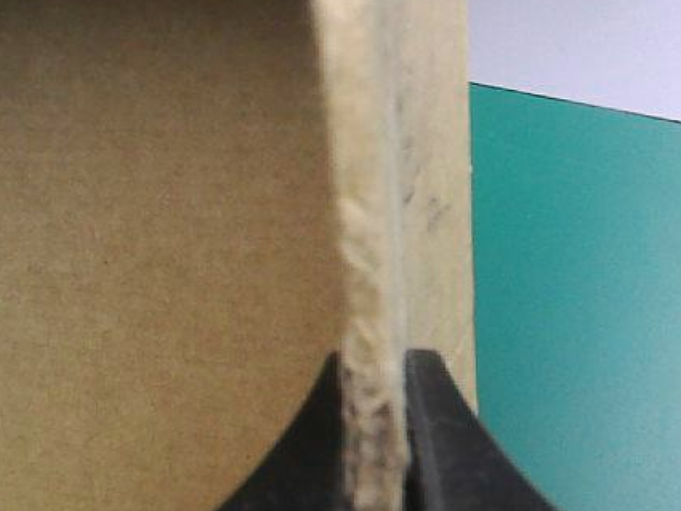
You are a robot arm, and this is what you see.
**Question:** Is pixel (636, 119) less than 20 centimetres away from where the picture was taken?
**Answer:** nope

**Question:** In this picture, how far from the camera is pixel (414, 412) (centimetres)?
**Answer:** 9.9 centimetres

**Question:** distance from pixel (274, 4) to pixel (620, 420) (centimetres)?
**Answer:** 34.5 centimetres

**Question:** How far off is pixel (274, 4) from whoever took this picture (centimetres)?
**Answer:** 19.9 centimetres

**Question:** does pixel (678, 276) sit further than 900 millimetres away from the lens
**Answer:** nope

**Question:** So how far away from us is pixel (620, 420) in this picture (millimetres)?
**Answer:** 451 millimetres

